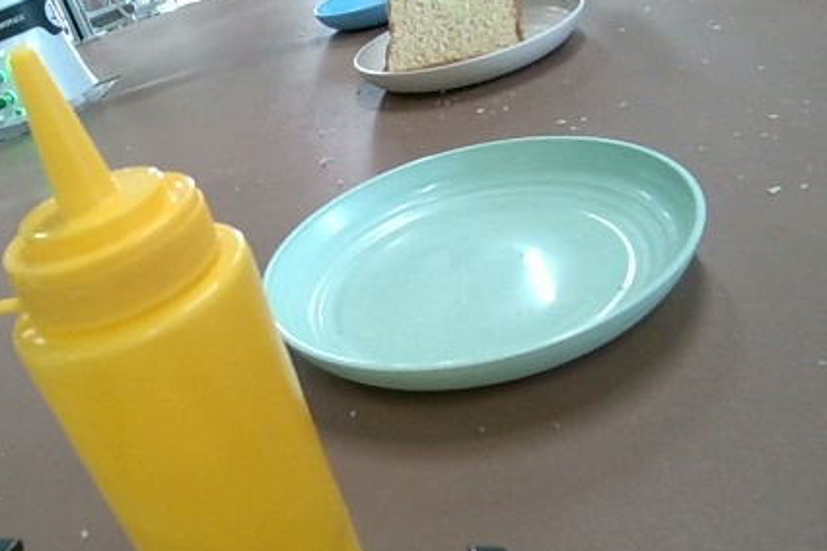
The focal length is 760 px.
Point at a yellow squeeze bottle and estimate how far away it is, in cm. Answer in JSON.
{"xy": [148, 343], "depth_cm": 12.5}
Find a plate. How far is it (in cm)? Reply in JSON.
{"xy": [481, 263], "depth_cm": 36.1}
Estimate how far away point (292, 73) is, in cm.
81.2
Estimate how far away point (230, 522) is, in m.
0.147
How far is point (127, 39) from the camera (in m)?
1.422
